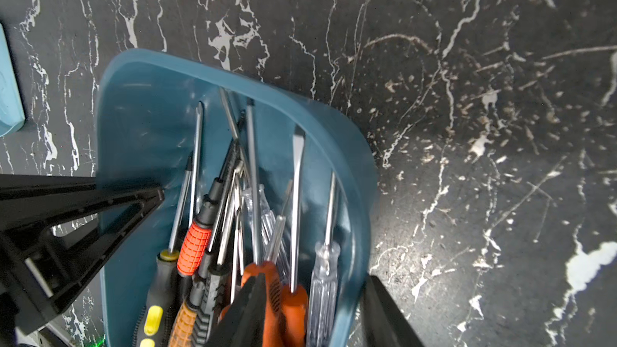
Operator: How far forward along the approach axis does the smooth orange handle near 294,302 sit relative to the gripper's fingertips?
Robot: 34 mm along the approach axis.
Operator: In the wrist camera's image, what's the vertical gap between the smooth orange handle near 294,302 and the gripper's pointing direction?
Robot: Estimate: 59 mm down.
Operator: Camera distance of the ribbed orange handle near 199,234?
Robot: Maybe 172 mm.
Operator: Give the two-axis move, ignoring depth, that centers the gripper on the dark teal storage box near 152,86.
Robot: 96 mm left and 46 mm up in the gripper frame.
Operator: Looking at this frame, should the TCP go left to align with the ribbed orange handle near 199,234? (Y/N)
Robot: Y
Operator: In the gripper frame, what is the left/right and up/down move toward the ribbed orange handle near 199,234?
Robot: In the tool frame, pointing the fingers straight at the ribbed orange handle near 199,234 calls for a shift of 77 mm left and 41 mm down.
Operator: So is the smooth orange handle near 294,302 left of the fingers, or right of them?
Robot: Left for the smooth orange handle near 294,302.
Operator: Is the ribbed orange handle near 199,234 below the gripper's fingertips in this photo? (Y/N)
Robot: N.
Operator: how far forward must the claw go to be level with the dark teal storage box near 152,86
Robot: Close to 86 mm.
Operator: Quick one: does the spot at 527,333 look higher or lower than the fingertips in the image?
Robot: In the image, the spot at 527,333 appears lower than the fingertips.
